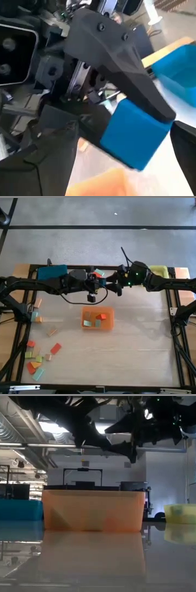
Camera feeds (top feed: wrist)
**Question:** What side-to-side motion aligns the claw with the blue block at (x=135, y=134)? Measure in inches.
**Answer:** right by 0.2

